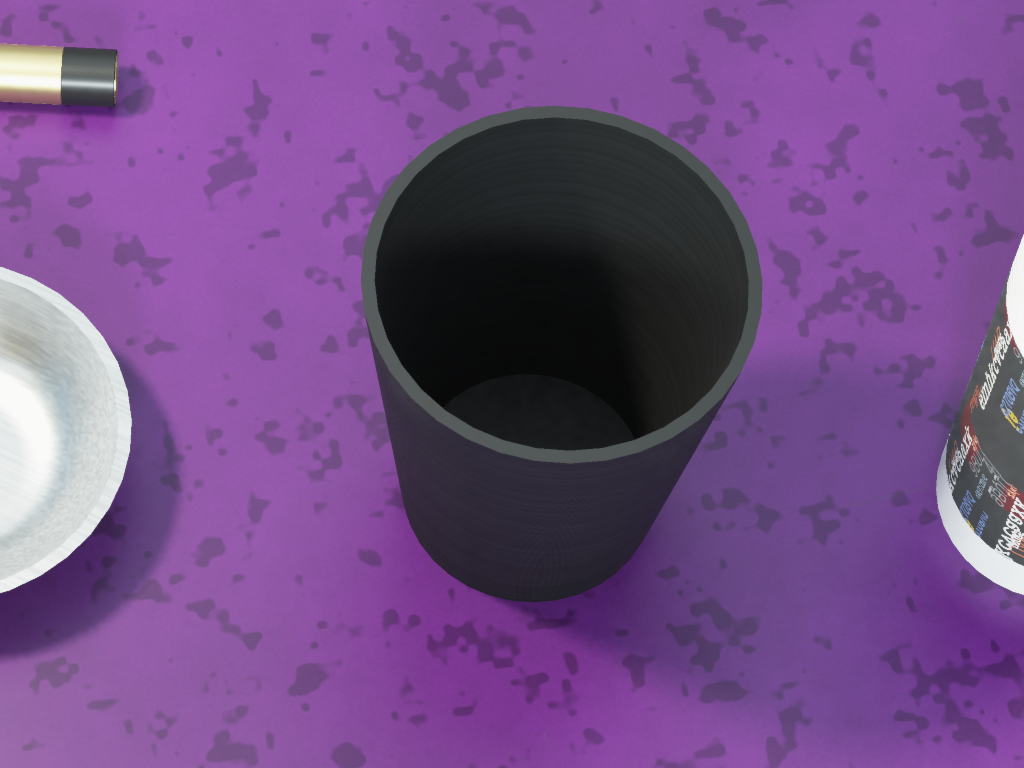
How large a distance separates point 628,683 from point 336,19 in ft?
0.63

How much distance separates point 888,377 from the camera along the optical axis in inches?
39.78

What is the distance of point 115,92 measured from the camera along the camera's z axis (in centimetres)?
102.1

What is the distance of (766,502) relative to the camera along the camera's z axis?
3.260 feet

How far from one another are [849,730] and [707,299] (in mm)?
113

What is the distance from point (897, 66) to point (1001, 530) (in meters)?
0.14

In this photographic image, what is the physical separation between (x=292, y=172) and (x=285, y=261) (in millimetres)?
25

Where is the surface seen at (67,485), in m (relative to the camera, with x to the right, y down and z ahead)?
(-0.104, 0.024, 0.975)

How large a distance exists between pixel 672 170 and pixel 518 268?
0.197 feet

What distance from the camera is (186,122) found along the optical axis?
102.9cm

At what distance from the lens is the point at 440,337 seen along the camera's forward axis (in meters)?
0.97

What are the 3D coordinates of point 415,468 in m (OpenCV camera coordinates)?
(-0.022, 0.019, 0.928)

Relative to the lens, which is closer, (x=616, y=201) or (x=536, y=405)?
(x=616, y=201)

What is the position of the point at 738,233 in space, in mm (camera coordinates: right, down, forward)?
(49, -33, 905)

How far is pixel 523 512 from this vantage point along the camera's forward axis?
0.91 meters

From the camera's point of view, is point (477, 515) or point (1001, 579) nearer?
point (477, 515)

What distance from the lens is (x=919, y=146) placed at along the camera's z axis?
1040mm

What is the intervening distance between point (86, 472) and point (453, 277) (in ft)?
0.33

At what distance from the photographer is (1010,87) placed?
1049 mm

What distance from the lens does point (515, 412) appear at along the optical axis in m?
0.99
